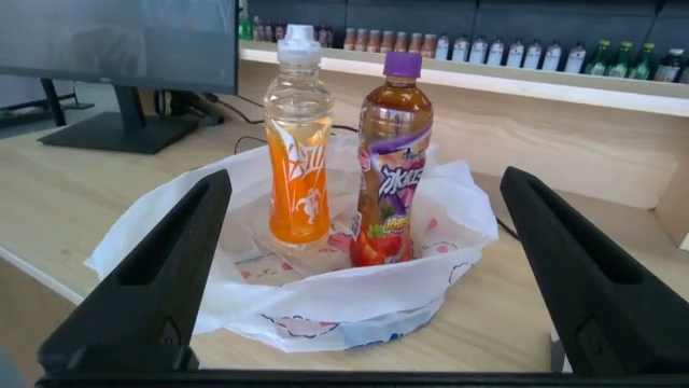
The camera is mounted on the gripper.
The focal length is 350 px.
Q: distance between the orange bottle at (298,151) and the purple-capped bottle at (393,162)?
~9.3 centimetres
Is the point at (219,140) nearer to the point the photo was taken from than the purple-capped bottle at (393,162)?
nope
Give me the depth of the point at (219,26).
~59.7 centimetres
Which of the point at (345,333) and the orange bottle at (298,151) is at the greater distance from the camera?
the orange bottle at (298,151)
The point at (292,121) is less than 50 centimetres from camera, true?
yep
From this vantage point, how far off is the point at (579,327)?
~8.2 centimetres
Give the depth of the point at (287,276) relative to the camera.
~36.1 centimetres
